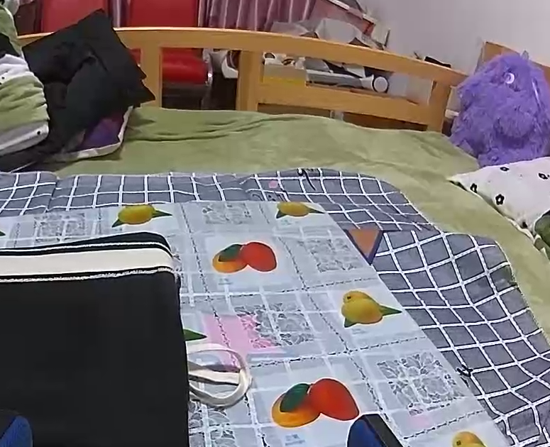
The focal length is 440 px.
<question>What's the range from the camera to pixel 521,404? Give it in centimeters. Digits only.</question>
<answer>39.7</answer>
<question>Depth of pixel 59,147 from the viewer? Give it in centimeters. Digits only.</question>
<answer>78.6</answer>
<question>What's the range from the camera to pixel 246,138? Give it in centimeters. Digits only.</question>
<answer>105.3</answer>
<question>What's the z-distance of pixel 88,207 from the camera? Give it in centimeters. Digits only.</question>
<answer>65.7</answer>
<question>In three-dimensional space, how far apart are pixel 85,8 and pixel 88,207? Give it in centimeters. Digits only.</question>
<answer>189.2</answer>
<question>Distance of pixel 246,138 relative to pixel 28,388? Give it in centimeters. Digits only.</question>
<answer>83.8</answer>
<question>Camera distance of pixel 85,8? Give it in centimeters. Digits only.</question>
<answer>199.5</answer>
